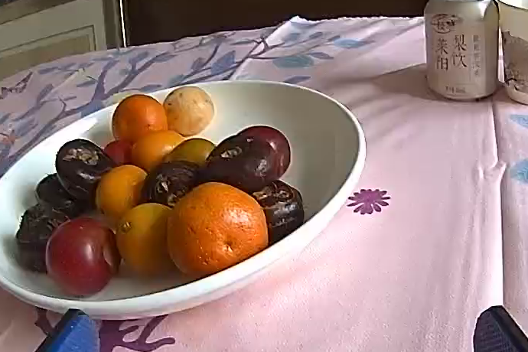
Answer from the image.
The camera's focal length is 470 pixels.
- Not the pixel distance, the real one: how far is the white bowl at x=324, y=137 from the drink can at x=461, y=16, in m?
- I'd say 0.152 metres.
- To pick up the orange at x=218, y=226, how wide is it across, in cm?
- I'd say 4.5 centimetres.
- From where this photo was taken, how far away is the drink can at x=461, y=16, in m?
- Maybe 0.339 metres.
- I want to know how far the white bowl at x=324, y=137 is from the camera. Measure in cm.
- The camera is 31.7 centimetres from the white bowl at x=324, y=137.
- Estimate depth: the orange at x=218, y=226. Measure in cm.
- Estimated at 20.2 centimetres.
